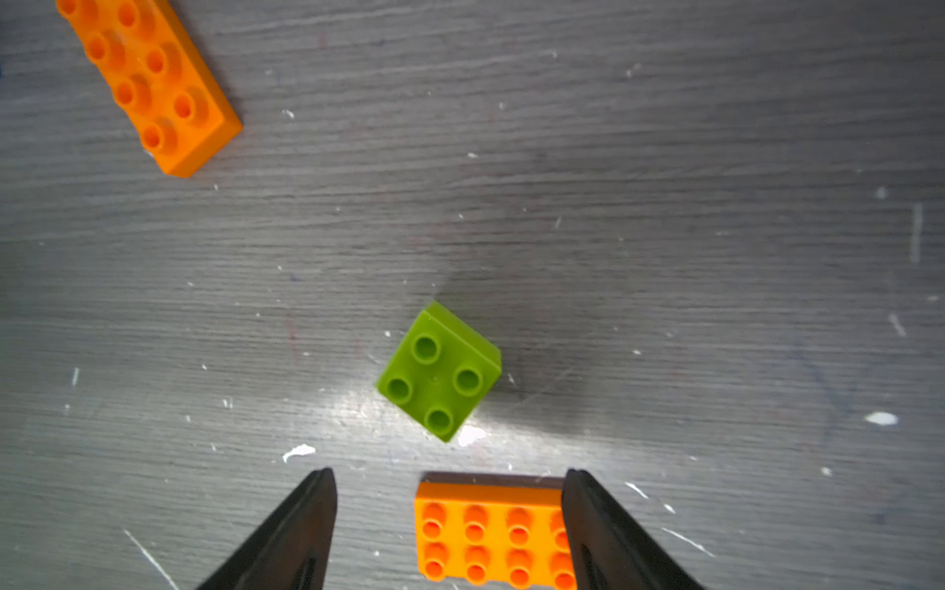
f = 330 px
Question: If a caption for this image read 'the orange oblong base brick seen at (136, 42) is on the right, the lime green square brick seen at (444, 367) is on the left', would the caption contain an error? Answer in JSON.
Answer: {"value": "yes"}

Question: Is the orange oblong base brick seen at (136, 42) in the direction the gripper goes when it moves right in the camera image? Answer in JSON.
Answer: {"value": "no"}

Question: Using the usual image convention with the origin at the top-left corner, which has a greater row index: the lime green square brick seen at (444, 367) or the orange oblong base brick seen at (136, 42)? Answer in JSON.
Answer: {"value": "the lime green square brick"}

